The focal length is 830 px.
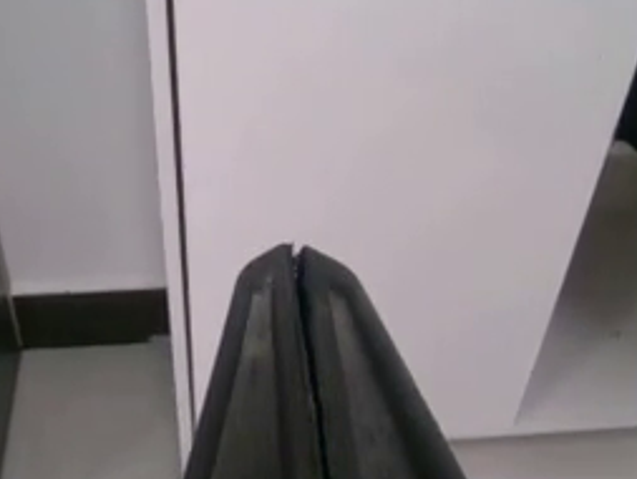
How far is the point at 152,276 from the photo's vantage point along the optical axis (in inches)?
30.05

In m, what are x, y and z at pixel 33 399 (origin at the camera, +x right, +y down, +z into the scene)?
(-0.263, 0.147, 0.726)

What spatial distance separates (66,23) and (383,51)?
0.32m

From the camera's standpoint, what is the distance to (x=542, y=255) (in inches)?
19.11

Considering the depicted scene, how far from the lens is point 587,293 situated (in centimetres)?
69.3

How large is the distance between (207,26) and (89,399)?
465 millimetres

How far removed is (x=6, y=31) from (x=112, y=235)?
20.1cm

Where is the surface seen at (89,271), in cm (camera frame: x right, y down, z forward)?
(-21.4, 2.9, 74.9)

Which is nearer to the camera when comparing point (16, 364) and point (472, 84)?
point (472, 84)

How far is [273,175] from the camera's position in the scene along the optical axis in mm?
425

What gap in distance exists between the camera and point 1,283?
2.362ft

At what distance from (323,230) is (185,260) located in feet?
0.26

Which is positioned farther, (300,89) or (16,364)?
(16,364)

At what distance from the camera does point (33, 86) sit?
0.64 metres

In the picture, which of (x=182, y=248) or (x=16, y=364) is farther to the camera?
(x=16, y=364)

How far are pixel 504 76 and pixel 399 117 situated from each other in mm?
52

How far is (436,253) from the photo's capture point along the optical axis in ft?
1.55

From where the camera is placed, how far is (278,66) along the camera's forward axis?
390mm

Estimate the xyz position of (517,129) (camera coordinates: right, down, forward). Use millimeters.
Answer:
(98, -54, 431)

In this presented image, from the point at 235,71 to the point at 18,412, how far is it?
46.7 cm

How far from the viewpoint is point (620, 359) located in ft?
2.12
